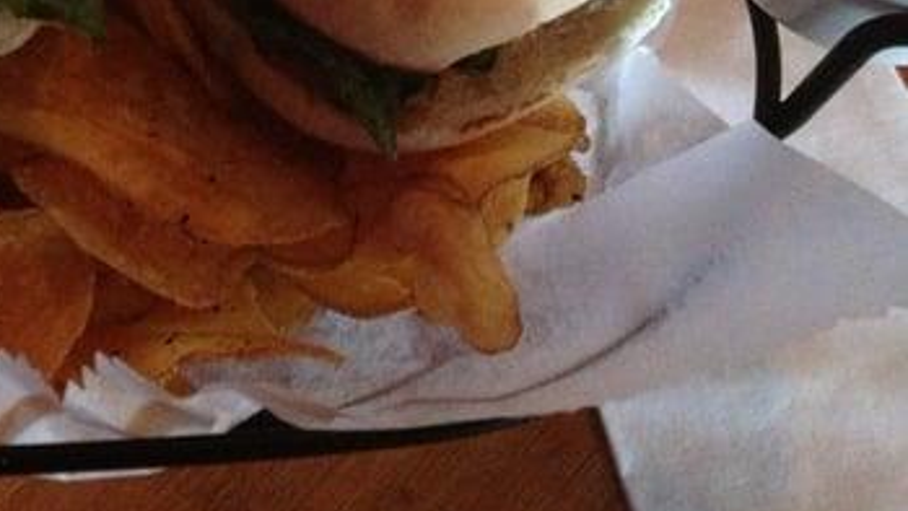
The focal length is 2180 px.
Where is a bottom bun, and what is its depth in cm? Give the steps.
Location: (450, 86)
Opposite edges: (237, 71), (662, 14)
Apparent size = sqrt((662 - 237)**2 + (71 - 14)**2) = 429 px
Real size ~ 7.5 cm
Distance = focal length * real size / apparent size = 2180 * 7.5 / 429 = 38.1 cm
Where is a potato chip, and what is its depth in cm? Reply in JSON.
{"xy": [149, 138], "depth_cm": 36.4}
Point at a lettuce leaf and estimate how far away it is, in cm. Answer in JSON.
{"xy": [312, 47], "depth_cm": 37.2}
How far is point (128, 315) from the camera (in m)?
0.376
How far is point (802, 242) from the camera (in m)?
0.352
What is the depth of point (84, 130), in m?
0.360
